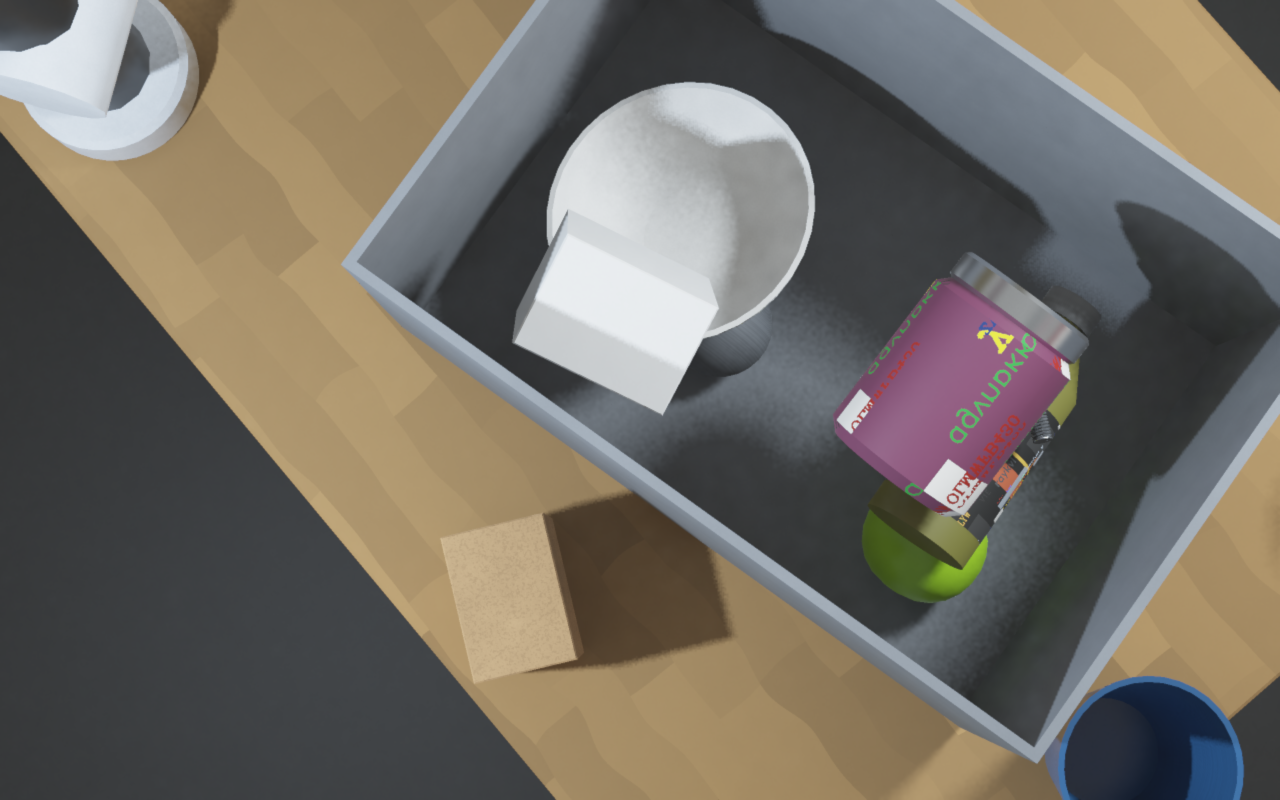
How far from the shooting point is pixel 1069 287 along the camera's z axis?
1117 millimetres

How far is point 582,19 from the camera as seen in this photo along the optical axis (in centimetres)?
100.2

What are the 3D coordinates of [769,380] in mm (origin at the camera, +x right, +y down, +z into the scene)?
(72, -11, 1113)

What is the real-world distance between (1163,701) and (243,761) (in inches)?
41.51

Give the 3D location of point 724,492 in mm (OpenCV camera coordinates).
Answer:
(47, 51, 1108)

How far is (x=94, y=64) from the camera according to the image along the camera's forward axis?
3.271ft

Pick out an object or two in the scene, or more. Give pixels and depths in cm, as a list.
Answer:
- box [615, 312]: 93.7 cm
- bowl [697, 189]: 107.8 cm

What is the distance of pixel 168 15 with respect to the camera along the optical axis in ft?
3.621

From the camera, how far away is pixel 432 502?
1.111 meters

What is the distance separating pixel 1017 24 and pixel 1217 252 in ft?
0.739

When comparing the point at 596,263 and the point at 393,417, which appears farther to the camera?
the point at 393,417

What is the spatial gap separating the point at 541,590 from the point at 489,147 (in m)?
0.223

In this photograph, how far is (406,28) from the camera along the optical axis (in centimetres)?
113.6

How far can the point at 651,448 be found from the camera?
1.110m

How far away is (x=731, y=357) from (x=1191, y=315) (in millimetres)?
254

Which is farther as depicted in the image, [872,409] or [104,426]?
[104,426]

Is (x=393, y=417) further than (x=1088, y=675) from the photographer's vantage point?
Yes

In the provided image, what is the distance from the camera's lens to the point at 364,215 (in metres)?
1.126
